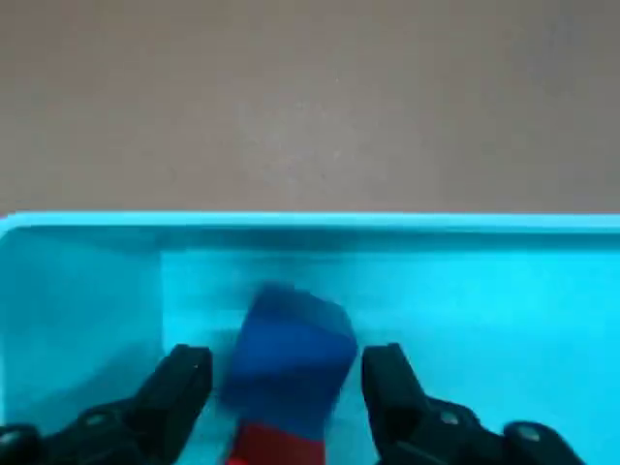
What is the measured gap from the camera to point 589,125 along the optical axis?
0.20 meters

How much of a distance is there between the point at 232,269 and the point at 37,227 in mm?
106

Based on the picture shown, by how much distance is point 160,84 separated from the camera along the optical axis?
0.651 feet

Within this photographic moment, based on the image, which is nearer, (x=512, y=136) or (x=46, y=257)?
(x=46, y=257)

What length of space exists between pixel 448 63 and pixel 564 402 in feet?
0.66

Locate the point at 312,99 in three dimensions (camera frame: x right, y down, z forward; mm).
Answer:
(0, -73, 199)

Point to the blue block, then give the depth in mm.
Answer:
(291, 349), 154 mm

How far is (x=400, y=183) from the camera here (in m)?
0.20

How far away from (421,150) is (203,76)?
0.12 meters

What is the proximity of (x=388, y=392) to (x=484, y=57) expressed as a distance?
0.18 metres

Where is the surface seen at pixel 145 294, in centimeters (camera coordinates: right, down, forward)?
(-8.5, 3.0, 19.1)

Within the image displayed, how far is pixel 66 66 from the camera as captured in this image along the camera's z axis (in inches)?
7.77

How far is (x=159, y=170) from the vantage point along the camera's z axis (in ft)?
0.66

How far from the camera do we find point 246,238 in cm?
20.4

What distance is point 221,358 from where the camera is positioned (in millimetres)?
210

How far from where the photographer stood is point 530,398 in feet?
0.70

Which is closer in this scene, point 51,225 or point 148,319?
point 51,225

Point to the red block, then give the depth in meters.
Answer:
(279, 449), 0.181 meters
